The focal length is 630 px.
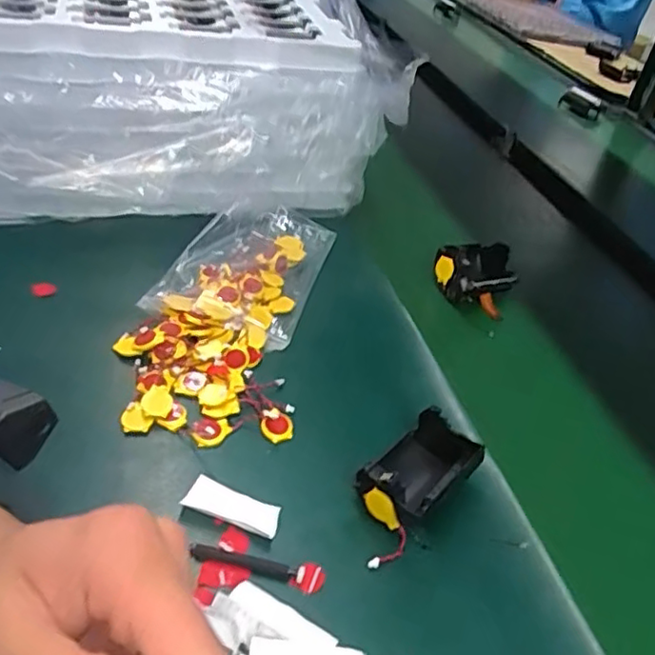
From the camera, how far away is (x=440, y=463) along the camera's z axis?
1.333 ft

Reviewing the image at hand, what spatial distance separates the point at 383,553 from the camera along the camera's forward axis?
35.3 centimetres

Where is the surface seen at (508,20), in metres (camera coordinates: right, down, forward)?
(0.450, -0.762, 1.557)

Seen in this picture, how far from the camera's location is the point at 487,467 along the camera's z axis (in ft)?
1.263

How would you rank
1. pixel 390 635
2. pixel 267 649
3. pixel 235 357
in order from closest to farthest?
pixel 267 649
pixel 390 635
pixel 235 357

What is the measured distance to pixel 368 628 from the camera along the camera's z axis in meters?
0.322

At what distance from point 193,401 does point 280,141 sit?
0.270 m

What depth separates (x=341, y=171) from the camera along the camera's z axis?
0.629m

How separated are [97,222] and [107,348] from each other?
121 mm

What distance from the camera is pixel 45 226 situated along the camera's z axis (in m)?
0.566

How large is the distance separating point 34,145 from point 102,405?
229mm

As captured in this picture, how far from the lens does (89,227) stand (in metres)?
0.585

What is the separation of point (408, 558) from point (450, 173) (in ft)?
2.009

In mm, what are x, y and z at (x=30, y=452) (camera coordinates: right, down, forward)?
(-142, 60, 301)

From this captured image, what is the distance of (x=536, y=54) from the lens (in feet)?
4.606

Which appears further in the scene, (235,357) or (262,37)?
(262,37)

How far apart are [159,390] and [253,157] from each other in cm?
27.4

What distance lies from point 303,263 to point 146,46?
0.221 metres

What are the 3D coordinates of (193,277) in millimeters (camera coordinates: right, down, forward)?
(-109, -41, 512)

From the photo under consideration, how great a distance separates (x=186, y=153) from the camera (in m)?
0.545

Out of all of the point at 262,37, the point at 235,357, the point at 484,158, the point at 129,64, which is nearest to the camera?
the point at 235,357

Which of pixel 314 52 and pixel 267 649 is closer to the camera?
pixel 267 649

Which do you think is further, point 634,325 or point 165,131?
point 634,325
